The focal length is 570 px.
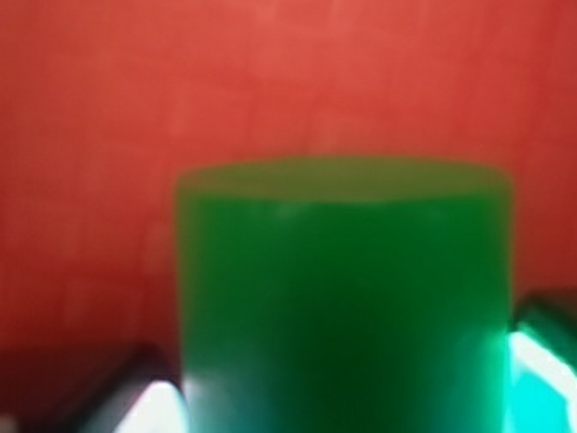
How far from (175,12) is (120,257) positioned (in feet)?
0.094

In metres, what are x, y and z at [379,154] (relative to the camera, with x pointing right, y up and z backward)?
(0.010, 0.007, -0.064)

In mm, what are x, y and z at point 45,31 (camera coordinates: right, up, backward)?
(-27, 20, -63)

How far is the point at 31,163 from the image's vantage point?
66 millimetres

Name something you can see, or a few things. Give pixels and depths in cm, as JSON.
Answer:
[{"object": "cylinder", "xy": [345, 358], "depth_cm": 4.8}]

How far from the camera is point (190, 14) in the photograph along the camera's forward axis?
62mm

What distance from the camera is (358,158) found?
0.064 metres

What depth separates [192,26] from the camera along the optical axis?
0.206 feet

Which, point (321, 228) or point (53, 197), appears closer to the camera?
point (321, 228)

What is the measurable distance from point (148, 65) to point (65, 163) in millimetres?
15

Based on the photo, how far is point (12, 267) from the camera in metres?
0.068

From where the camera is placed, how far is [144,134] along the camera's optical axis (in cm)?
6.5

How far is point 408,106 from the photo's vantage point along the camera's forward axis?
0.064 meters

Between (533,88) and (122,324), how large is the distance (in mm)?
57

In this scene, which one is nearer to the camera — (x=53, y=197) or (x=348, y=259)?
(x=348, y=259)

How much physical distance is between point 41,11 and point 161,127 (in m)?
0.018

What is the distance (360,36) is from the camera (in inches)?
2.48
